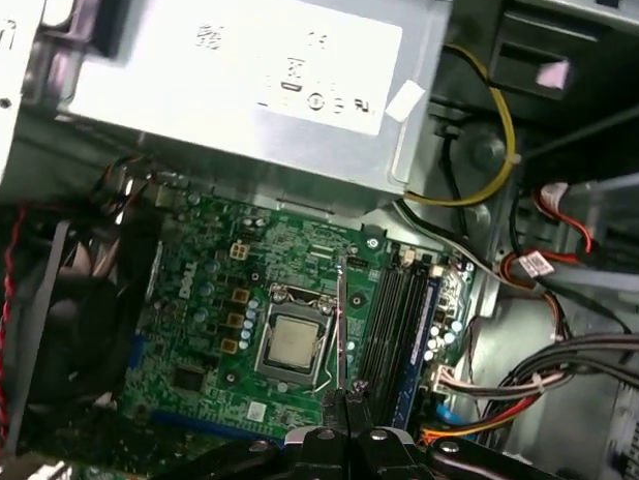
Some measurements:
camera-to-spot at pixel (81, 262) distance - 180 millimetres
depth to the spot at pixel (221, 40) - 153 millimetres
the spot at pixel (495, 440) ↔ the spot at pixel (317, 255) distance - 163 millimetres
